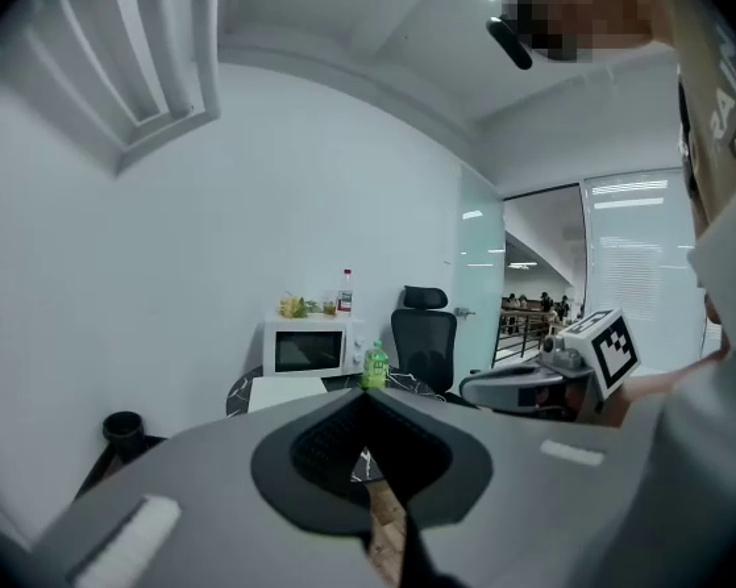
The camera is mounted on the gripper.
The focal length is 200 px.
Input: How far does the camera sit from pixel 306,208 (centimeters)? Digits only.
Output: 105.8
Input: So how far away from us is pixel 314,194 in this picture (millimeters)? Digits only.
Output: 1073
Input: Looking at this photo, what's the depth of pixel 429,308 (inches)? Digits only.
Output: 55.9
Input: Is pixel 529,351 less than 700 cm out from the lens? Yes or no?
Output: Yes
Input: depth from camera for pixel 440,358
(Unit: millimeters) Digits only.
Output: 1315
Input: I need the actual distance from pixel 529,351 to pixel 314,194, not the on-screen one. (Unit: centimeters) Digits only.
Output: 507.5
